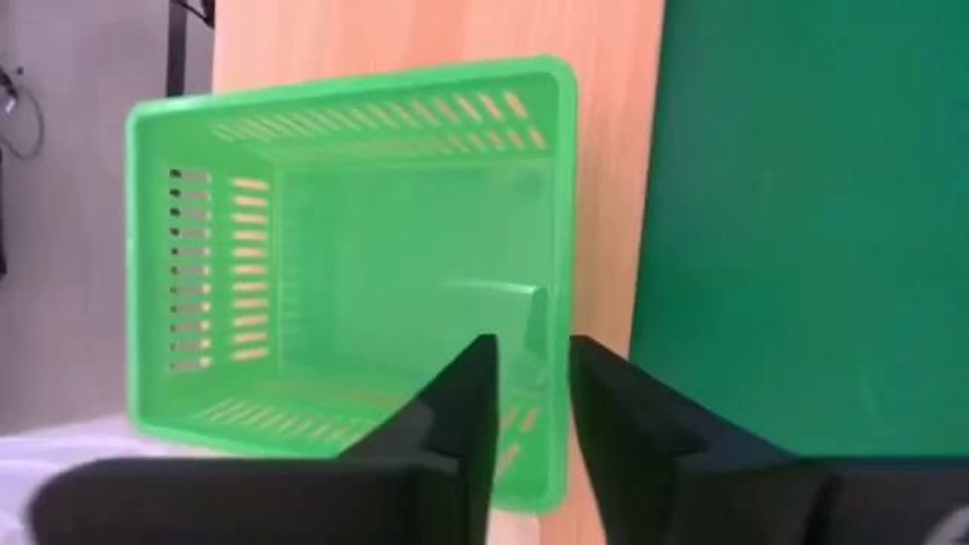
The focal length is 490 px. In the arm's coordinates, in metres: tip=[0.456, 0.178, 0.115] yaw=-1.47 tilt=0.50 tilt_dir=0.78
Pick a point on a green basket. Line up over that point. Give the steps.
Green basket: at (352, 202)
Spot straight below the gripper: (596, 328)
Gap right in the image ≈ -0.086 m
Gap up in the image ≈ 0.051 m
Image right, in the arm's axes = (cos(yaw), sin(yaw)) = (cos(-1.47), sin(-1.47)) = (0.101, -0.995)
Image up, in the arm's axes = (-sin(yaw), cos(yaw)) = (0.995, 0.101)
Move = gap right × image right + gap up × image up = -0.086 × (0.101, -0.995) + 0.051 × (0.995, 0.101) = (0.042, 0.091) m
New position = tip + move = (0.456, 0.178) + (0.042, 0.091) = (0.498, 0.269) m
Distance to move = √(0.042² + 0.091²) = 0.100 m
Already lined up (within 0.02 m)? 0.100 ≥ 0.02, so no
